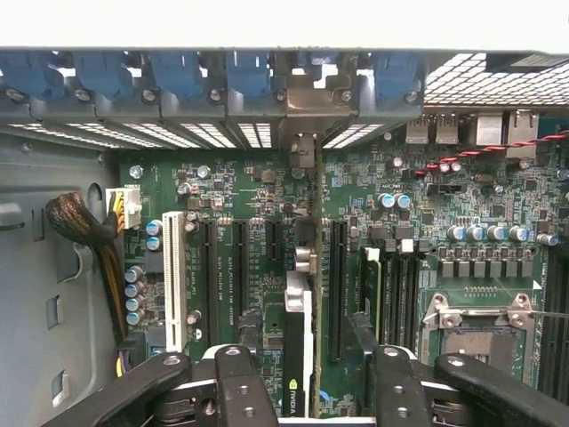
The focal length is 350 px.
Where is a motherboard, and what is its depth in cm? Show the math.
Location: (437, 253)
Edges: (127, 289), (547, 263)
Apparent span = √((547 - 127)² + (289 - 263)²) = 421 px
Physical span ≈ 27.4 cm
Distance from the camera = focal length × physical span / apparent span = 350 × 27.4 / 421 = 22.8 cm
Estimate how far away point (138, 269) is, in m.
0.22
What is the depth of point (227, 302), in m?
0.23
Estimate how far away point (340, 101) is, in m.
0.11
